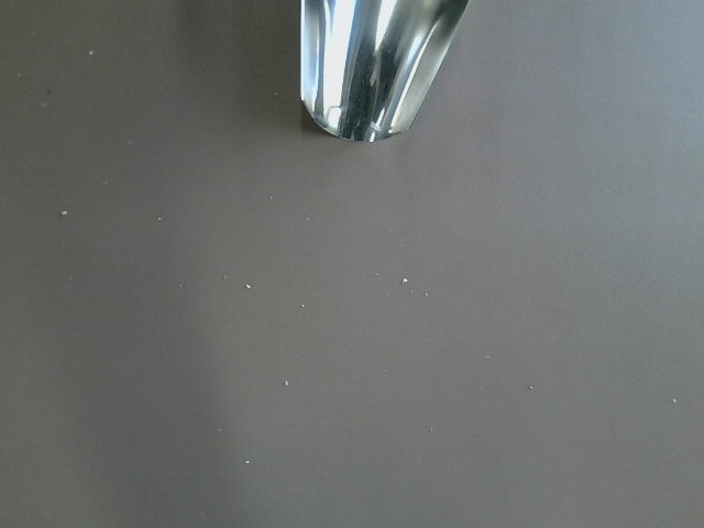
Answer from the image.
**Give me the depth of point (543, 316).
1) 35.1 centimetres
2) 23.6 centimetres**
1

**Give me the depth of point (383, 91).
1) 52.5 centimetres
2) 30.0 centimetres**
2

**Give me the depth of point (685, 105).
1) 53.4 centimetres
2) 82.5 centimetres
3) 22.3 centimetres
4) 34.5 centimetres**
4

**Give me the depth of point (438, 201).
1) 19.0 centimetres
2) 33.2 centimetres**
2

**Give me the depth of point (227, 429).
1) 68.9 centimetres
2) 142.7 centimetres
3) 33.2 centimetres**
3

**Give me the depth of point (509, 388).
1) 60.0 centimetres
2) 101.5 centimetres
3) 20.9 centimetres
4) 35.4 centimetres**
4

**Give me the range from the camera to point (509, 443).
1) 19.1 centimetres
2) 5.4 centimetres
3) 10.2 centimetres
4) 35.9 centimetres**
4

